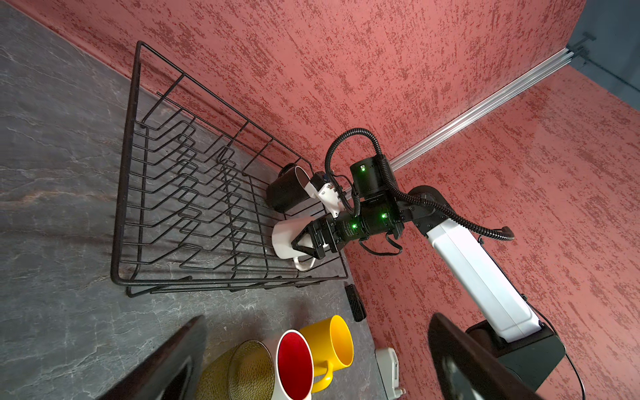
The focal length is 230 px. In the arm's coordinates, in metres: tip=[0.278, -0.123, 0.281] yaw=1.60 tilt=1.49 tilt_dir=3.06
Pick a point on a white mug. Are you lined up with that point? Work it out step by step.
White mug: at (286, 237)
Going straight down, the gripper lands: below the picture
Gap right in the picture ≈ 0.160 m
Gap up in the picture ≈ 0.312 m
Picture right, in the arm's axes = (cos(yaw), sin(yaw)) = (cos(1.60), sin(1.60)) = (-0.029, 1.000)
Picture up, in the arm's axes = (-sin(yaw), cos(yaw)) = (-1.000, -0.029)
Move = gap right * picture right + gap up * picture up = 0.160 * (-0.029, 1.000) + 0.312 * (-1.000, -0.029) = (-0.317, 0.151) m
Target = tip + move = (0.278, -0.123) + (-0.317, 0.151) = (-0.039, 0.028) m
Length of the move = sqrt((-0.317)^2 + 0.151^2) = 0.351 m
Lined up (within 0.02 m)? 0.351 >= 0.02, so no
